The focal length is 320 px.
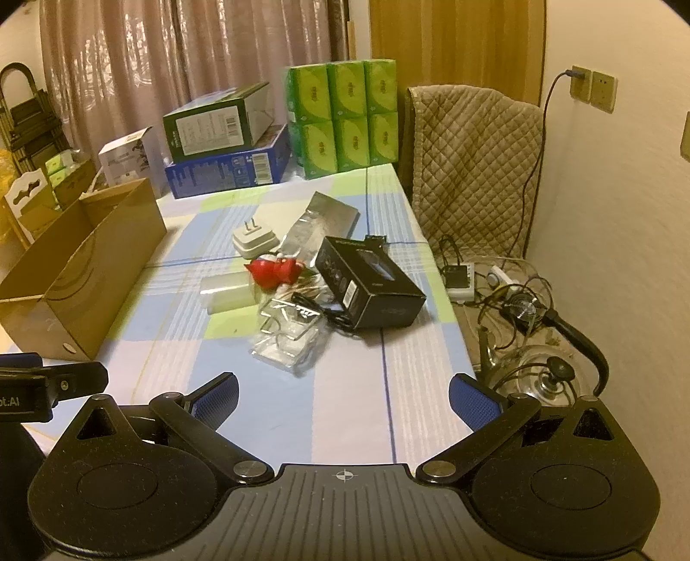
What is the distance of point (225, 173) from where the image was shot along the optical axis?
25.78 inches

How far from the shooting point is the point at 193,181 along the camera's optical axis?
2.170 feet

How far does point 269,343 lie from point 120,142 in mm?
687

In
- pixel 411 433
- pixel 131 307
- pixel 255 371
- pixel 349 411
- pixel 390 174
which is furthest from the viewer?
pixel 390 174

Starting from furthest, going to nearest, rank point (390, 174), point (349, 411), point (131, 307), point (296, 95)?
point (390, 174) > point (296, 95) > point (131, 307) > point (349, 411)

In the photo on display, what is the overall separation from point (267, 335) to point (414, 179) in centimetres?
62.2

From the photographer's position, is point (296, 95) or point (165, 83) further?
point (165, 83)

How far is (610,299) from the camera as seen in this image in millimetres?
562

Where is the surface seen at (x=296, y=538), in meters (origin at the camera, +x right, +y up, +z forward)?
(-0.007, -0.037, 0.039)

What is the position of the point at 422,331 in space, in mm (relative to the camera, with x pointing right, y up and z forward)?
(89, -37, 361)

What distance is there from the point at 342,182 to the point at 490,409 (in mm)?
643

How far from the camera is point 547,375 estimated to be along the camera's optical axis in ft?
1.443

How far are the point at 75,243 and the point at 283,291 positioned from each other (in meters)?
0.510

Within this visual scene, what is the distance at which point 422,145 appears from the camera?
2.410ft

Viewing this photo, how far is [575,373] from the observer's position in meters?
0.408

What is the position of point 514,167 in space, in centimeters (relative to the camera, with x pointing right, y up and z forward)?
(47.7, 36.8, 76.2)

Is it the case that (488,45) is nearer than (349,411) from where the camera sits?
No

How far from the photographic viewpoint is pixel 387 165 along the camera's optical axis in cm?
72.7

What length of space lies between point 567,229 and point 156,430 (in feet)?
3.060

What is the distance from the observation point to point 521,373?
1.534 ft

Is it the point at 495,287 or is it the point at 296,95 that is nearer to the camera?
the point at 296,95

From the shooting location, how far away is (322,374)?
329 millimetres

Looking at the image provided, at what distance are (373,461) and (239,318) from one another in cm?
24.2
